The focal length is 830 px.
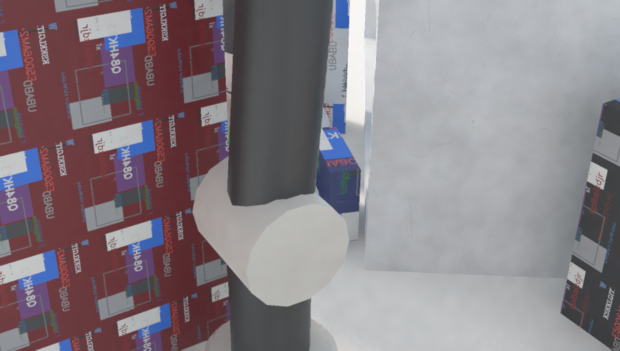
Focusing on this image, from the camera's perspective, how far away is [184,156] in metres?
0.52

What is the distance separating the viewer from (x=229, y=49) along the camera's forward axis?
2.235 feet

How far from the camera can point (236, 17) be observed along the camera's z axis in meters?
0.43

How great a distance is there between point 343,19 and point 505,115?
27.1cm

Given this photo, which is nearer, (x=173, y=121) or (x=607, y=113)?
(x=173, y=121)

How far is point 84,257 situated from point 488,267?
32.4 cm

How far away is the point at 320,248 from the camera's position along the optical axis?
477 mm

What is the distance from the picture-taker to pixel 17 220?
478mm

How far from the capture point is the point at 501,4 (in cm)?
56.3

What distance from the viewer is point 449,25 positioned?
573mm

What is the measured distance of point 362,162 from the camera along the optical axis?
0.84m

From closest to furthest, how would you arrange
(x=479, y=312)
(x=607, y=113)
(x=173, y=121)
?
1. (x=173, y=121)
2. (x=607, y=113)
3. (x=479, y=312)

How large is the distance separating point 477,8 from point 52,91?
0.935 ft

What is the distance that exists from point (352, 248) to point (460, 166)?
129 mm

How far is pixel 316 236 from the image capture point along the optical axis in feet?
1.55

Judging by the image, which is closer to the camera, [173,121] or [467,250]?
[173,121]

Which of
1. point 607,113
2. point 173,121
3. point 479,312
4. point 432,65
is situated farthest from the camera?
point 479,312

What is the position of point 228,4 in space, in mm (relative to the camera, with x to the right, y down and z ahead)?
(-65, -136, 665)

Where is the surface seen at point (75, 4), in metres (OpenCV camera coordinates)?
(-0.124, -0.091, 0.443)

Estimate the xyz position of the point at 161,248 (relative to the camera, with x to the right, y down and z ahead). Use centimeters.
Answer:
(-9.7, 4.7, 54.4)

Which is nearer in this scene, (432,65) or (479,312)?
(432,65)

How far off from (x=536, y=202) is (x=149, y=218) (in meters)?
0.30

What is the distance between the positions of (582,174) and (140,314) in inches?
13.30
